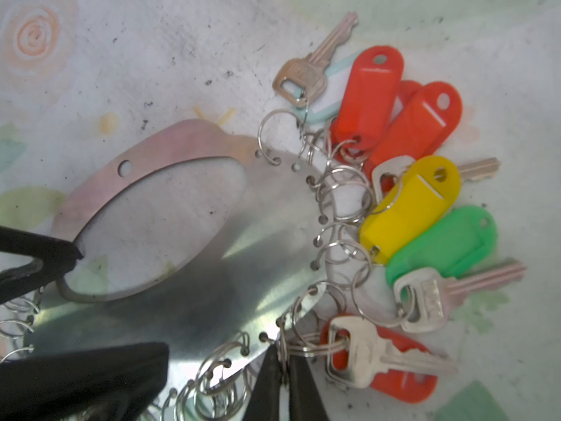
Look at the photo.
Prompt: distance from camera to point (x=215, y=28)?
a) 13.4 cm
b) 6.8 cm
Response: a

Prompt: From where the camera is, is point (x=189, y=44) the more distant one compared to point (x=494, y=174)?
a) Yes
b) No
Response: a

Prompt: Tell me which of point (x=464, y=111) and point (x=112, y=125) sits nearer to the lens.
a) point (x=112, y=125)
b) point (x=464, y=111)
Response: b

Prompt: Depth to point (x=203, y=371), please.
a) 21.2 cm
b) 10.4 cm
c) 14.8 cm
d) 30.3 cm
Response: b

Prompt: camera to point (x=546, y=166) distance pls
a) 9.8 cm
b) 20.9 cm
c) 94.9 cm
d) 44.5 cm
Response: a

